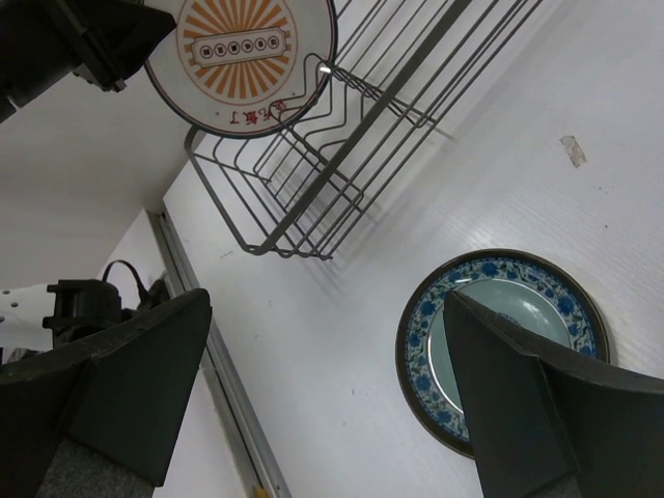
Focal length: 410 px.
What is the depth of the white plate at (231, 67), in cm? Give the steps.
Actual size ~ 14.7 cm
Opposite edges: (146, 68), (319, 68)
Size in pixels = 319 - 146 = 173 px
Distance from the camera = focal length * actual size / size in pixels = 410 * 14.7 / 173 = 34.8 cm
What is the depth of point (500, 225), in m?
0.33
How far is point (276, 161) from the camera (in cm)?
55.6
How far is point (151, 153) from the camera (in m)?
0.71
